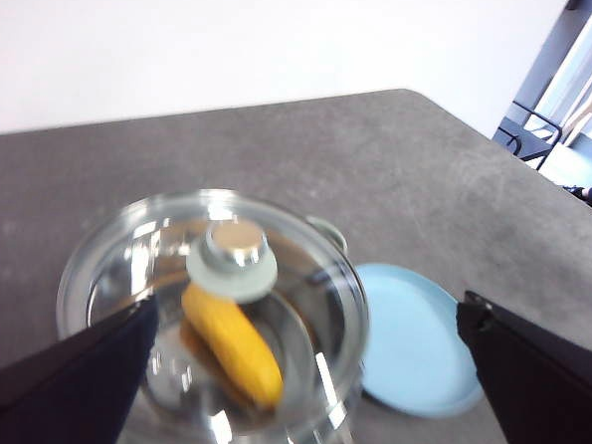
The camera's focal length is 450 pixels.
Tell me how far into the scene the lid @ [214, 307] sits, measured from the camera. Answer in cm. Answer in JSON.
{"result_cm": 41.4}
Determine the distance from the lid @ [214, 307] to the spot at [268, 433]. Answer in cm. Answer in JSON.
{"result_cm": 14.2}
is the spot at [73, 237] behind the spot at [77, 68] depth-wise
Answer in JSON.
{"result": false}
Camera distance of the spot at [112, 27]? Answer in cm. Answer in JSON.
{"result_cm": 68.5}
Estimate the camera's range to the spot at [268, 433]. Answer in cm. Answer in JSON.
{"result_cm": 29.9}
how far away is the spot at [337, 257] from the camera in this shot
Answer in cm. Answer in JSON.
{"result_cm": 43.3}
